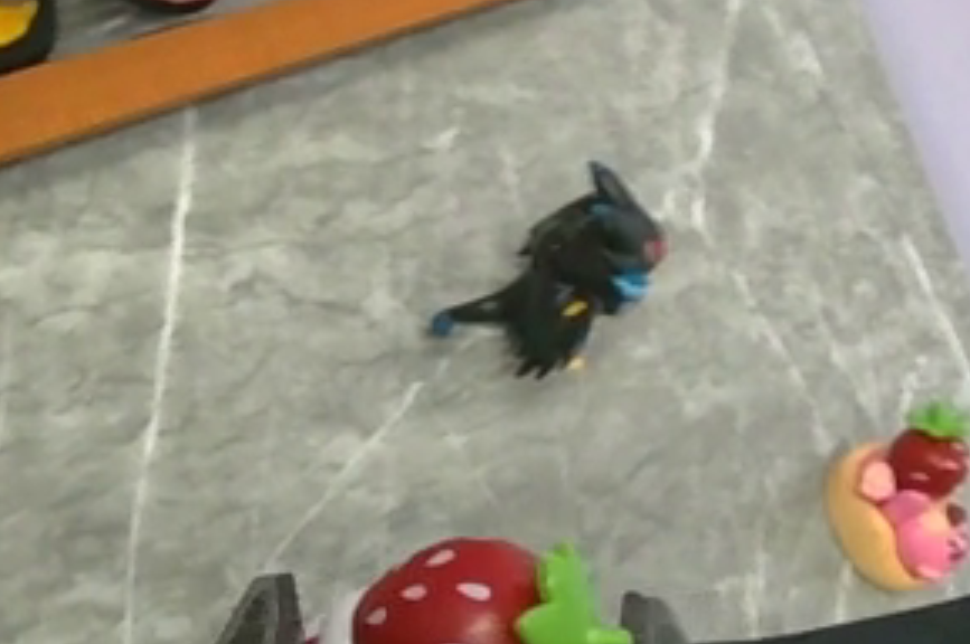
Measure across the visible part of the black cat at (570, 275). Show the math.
True size ≈ 6.3 cm
Edge pixels: (506, 338), (643, 204)
Apparent size = √((643 − 506)² + (338 − 204)²) = 192 px
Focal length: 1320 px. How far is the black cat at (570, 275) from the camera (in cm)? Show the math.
Depth = focal length × true size / apparent size = 1320 × 6.3 / 192 = 43.3 cm
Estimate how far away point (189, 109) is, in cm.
40.9
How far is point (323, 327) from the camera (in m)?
0.411
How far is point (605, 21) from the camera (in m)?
0.546
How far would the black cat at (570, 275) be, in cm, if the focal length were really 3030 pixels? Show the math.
Depth = focal length × true size / apparent size = 3030 × 6.3 / 192 = 99.4 cm
